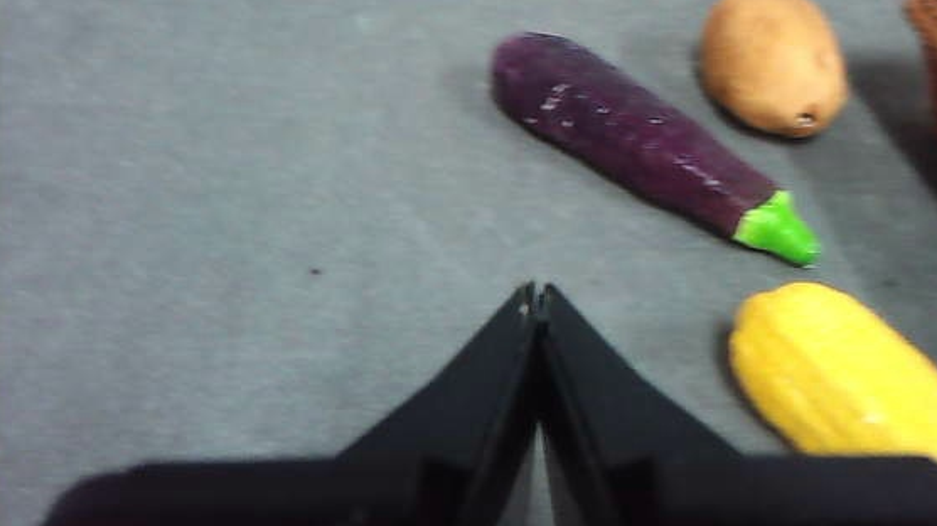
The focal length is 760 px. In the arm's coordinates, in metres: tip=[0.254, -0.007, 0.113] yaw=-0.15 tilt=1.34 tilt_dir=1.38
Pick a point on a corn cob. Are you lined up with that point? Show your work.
Corn cob: pixel (870, 390)
Where the gripper would land if lowered vertically: below the picture
Gap right in the picture: about 0.102 m
Gap up in the picture: about 0.044 m
Picture right, in the arm's axes = (cos(yaw), sin(yaw)) = (cos(-0.15), sin(-0.15)) = (0.989, -0.149)
Picture up, in the arm's axes = (-sin(yaw), cos(yaw)) = (0.149, 0.989)
Move = gap right * picture right + gap up * picture up = 0.102 * (0.989, -0.149) + 0.044 * (0.149, 0.989) = (0.107, 0.028) m
Target = tip + move = (0.254, -0.007) + (0.107, 0.028) = (0.361, 0.021) m
Distance to move = sqrt(0.107^2 + 0.028^2) = 0.111 m
Lined up (within 0.02 m)? 0.111 >= 0.02, so no
